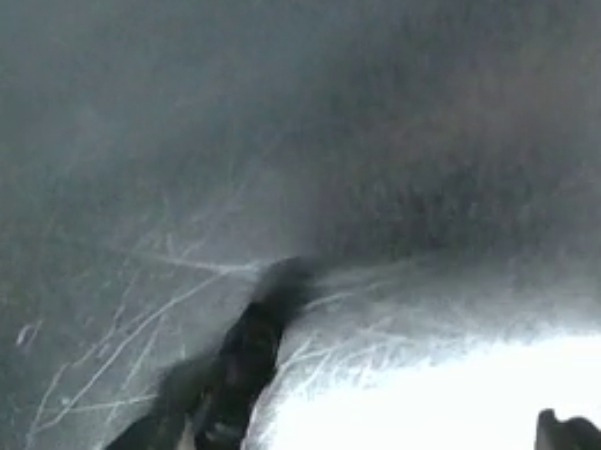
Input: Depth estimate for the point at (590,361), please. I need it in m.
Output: Maybe 0.115 meters.
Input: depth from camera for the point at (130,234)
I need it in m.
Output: Somewhere near 0.125 meters.
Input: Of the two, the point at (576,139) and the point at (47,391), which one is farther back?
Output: That's the point at (47,391).
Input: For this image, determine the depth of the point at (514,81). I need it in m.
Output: The depth is 0.108 meters.
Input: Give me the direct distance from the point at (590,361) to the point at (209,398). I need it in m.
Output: Somewhere around 0.050 meters.
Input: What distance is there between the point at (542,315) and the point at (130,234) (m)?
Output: Best guess: 0.056 meters.
